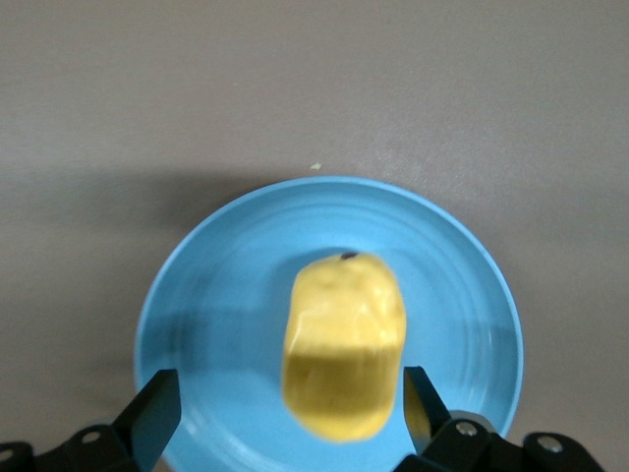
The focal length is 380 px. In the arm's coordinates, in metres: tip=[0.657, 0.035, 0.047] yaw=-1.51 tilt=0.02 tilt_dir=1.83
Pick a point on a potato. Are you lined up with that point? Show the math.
Potato: pixel (344, 345)
Going straight down, the gripper lands at: (293, 367)
Gap right in the picture: about 0.023 m
Gap up in the picture: about 0.012 m
Picture right, in the arm's axes = (cos(yaw), sin(yaw)) = (cos(-1.51), sin(-1.51)) = (0.061, -0.998)
Picture up, in the arm's axes = (-sin(yaw), cos(yaw)) = (0.998, 0.061)
Move = gap right * picture right + gap up * picture up = 0.023 * (0.061, -0.998) + 0.012 * (0.998, 0.061) = (0.013, -0.022) m
Goal = tip + move = (0.657, 0.035) + (0.013, -0.022) = (0.670, 0.013) m
Length of the move = sqrt(0.013^2 + (-0.022)^2) = 0.026 m
Lined up (within 0.02 m)? 0.026 >= 0.02, so no
